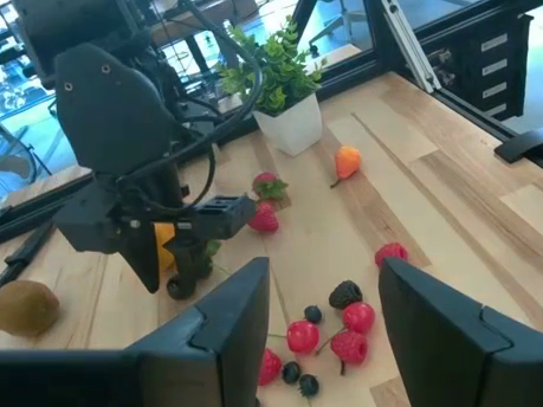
1. depth from camera for the spot at pixel (72,309)
[cm] Use a full sentence.
From the look of it, the spot at pixel (72,309) is 45 centimeters from the camera.
2. Please compare the spot at pixel (291,286) and the spot at pixel (492,92) and say which is nearer to the camera. Use a full sentence.
Looking at the spot at pixel (291,286) and the spot at pixel (492,92), what sits nearer the lens is the spot at pixel (291,286).
3. How far away from the viewer does the spot at pixel (418,140) sit? [cm] Use a full sentence.
From the viewpoint of this photo, the spot at pixel (418,140) is 44 centimeters away.
4. From where this photo was taken, how far away is the spot at pixel (186,301)? [cm] Use a full sentence.
The distance from the camera to the spot at pixel (186,301) is 39 centimeters.
5. depth from camera for the spot at pixel (195,264)
[cm] Use a full sentence.
The spot at pixel (195,264) has a depth from the camera of 36 centimeters.
6. Is the spot at pixel (139,264) less than 70 centimeters out from the lens?
Yes.
7. Can you measure the spot at pixel (139,264) to the spot at pixel (72,309)? [cm] Use a full sentence.
The spot at pixel (72,309) lies at a distance from the spot at pixel (139,264) of about 15 centimeters.
